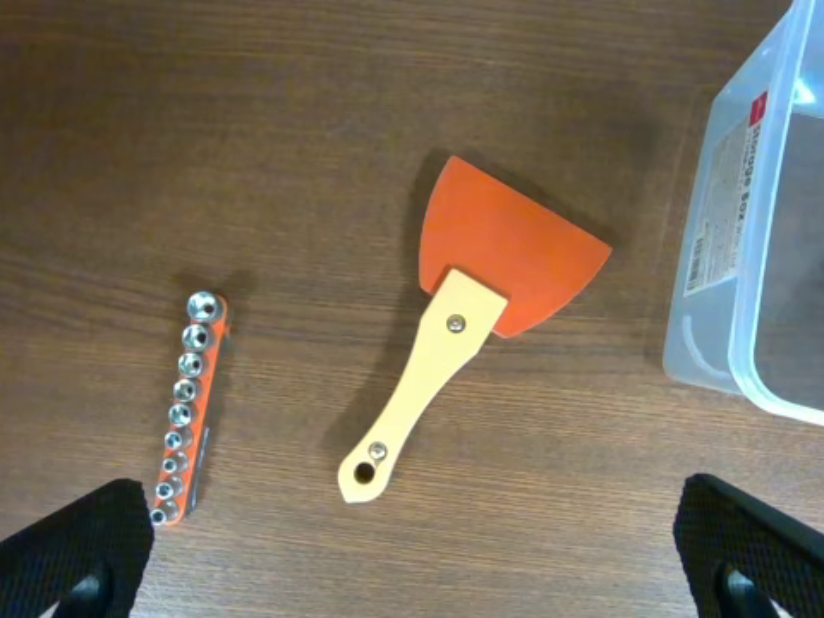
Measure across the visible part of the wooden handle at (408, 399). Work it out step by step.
Physical span: about 12.8 cm
Endpoints: (346, 501), (479, 285)
Span in pixels = sqrt((479 - 346)^2 + (501 - 285)^2) = 254 px
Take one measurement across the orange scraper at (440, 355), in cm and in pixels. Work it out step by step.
Physical span: about 17.9 cm
Endpoints: (353, 501), (533, 200)
Span in pixels = sqrt((533 - 353)^2 + (501 - 200)^2) = 351 px
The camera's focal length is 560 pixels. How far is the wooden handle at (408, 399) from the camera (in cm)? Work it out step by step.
Depth = focal length * physical span / span in pixels = 560 * 12.8 / 254 = 28.2 cm
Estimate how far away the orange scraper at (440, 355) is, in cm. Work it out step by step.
Depth = focal length * physical span / span in pixels = 560 * 17.9 / 351 = 28.6 cm
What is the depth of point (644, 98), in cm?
31.2
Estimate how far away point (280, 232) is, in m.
0.310
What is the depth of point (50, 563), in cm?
7.1
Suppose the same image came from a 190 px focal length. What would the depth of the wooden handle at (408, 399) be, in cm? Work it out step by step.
Depth = focal length * physical span / span in pixels = 190 * 12.8 / 254 = 9.6 cm
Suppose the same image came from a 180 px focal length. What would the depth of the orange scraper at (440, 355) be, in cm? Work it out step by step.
Depth = focal length * physical span / span in pixels = 180 * 17.9 / 351 = 9.2 cm
